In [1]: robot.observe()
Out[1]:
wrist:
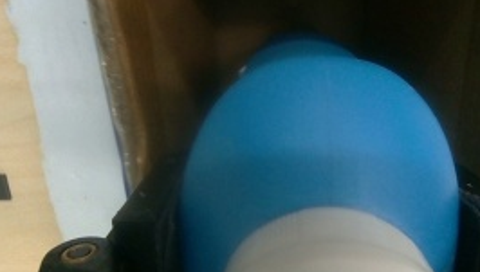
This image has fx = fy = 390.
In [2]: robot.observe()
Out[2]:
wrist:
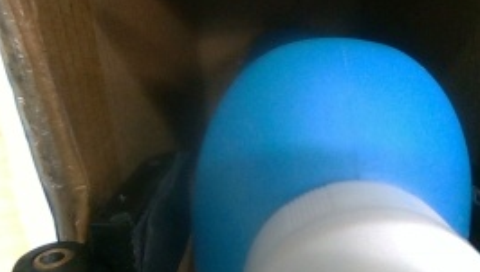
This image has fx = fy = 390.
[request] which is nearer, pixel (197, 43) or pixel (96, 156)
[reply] Pixel (96, 156) is closest.
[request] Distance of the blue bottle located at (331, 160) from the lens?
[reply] 0.069 m, roughly.
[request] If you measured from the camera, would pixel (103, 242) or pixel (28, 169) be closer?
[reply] pixel (103, 242)
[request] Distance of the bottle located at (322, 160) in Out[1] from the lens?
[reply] Maybe 0.069 m.
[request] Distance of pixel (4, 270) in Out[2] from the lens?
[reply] Somewhere near 0.295 m.
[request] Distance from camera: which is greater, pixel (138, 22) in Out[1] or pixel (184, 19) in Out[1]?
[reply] Probably pixel (184, 19) in Out[1].
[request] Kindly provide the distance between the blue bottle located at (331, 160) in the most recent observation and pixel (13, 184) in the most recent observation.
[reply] Roughly 0.265 m.
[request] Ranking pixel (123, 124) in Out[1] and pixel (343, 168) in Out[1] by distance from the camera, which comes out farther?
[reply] Pixel (123, 124) in Out[1].
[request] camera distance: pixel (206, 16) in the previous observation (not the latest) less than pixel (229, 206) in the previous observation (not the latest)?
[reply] No
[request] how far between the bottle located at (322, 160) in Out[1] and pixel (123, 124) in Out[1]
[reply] Around 0.050 m, point to point.
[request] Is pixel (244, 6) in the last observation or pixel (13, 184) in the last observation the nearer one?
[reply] Pixel (244, 6) in the last observation.
